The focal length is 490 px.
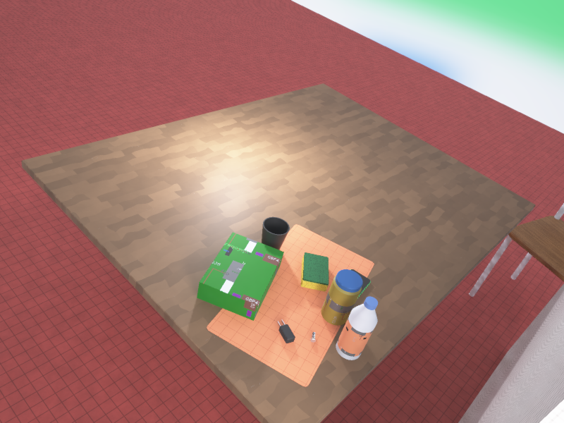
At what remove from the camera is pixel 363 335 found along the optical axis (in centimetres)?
115.0

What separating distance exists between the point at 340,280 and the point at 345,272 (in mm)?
34

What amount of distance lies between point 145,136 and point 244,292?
0.854 metres

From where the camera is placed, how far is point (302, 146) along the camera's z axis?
199.3 centimetres

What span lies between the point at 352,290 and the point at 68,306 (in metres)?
1.364

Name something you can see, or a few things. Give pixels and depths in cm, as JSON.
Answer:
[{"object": "bottle", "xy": [357, 329], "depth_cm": 114.2}, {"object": "box", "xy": [240, 276], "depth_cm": 126.6}, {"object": "cup", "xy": [276, 228], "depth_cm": 146.2}, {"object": "plug", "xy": [286, 333], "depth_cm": 120.6}]

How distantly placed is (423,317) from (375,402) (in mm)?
769

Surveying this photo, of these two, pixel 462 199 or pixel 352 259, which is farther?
pixel 462 199

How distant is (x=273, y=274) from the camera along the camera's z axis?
131.9 centimetres

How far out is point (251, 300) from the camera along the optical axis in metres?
1.208

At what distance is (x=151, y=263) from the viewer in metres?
1.316

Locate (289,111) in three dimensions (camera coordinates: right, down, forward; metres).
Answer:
(0.034, -0.459, 2.221)

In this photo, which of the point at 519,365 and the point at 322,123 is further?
the point at 322,123

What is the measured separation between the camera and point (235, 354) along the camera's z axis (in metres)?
1.150

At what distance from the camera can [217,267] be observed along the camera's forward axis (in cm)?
127.1

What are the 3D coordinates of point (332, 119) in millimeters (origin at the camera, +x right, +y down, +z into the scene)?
(233, -425, 2249)

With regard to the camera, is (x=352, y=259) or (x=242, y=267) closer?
(x=242, y=267)

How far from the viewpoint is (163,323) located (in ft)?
6.775
